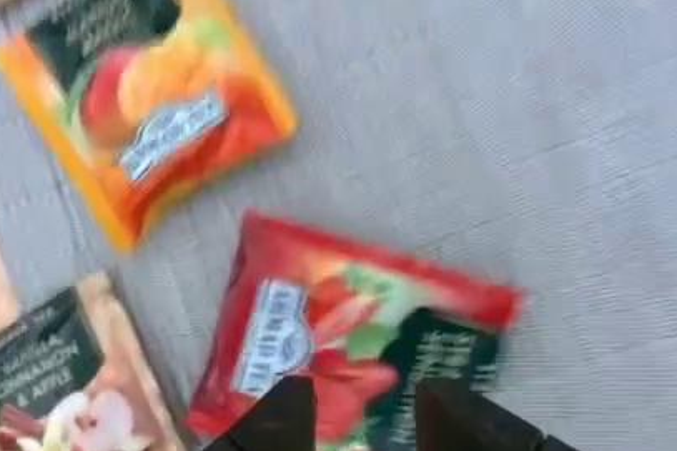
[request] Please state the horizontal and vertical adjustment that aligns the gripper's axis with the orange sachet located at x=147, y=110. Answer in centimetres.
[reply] 5.9 cm to the left, then 5.1 cm up
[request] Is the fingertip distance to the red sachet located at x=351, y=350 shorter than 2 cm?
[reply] no
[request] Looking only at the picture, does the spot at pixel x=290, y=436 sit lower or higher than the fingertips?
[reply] lower
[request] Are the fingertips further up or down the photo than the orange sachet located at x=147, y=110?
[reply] down
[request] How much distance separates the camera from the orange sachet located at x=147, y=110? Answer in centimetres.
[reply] 15.4 cm
